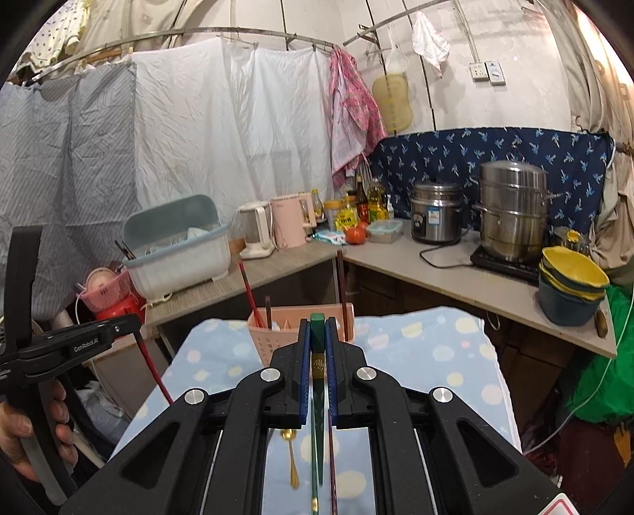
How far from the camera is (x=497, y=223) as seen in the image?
63.2cm

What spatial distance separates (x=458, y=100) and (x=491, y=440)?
1450 millimetres

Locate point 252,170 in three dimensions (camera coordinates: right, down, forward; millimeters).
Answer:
(-322, -461, 1095)

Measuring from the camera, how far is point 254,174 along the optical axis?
110.8cm

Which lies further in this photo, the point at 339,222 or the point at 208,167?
the point at 339,222

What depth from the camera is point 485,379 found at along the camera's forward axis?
1.156 feet

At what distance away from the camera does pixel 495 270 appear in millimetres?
685

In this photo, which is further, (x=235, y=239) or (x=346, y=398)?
(x=235, y=239)

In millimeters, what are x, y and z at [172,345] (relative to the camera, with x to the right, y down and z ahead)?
(-520, 281, 728)

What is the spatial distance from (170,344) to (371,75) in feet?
6.08

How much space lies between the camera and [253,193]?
1112 mm

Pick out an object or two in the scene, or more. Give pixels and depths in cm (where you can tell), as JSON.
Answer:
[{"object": "green chopstick", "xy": [317, 396]}, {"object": "gold spoon", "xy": [291, 460], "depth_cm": 29.7}]

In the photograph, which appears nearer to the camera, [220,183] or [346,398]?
[346,398]

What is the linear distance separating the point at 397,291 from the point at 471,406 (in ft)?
2.26

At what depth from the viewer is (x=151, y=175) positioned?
813mm

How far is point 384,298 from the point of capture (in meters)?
1.07

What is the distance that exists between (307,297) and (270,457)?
1068 millimetres

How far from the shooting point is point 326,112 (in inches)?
48.96
